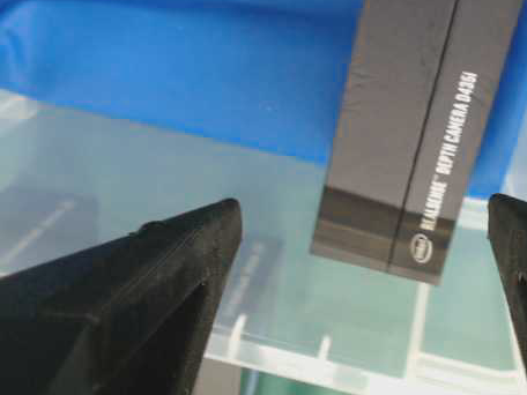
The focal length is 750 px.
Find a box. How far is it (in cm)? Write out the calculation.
Pixel: (432, 81)
Edges: (351, 56), (496, 92)
Span in pixels = sqrt((496 - 351)**2 + (92 - 56)**2) = 149 px
Actual span ~ 5.1 cm
Distance = focal length * actual span / span in pixels = 750 * 5.1 / 149 = 25.7 cm
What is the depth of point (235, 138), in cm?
37.0
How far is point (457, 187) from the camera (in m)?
0.269
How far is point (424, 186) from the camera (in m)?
0.271
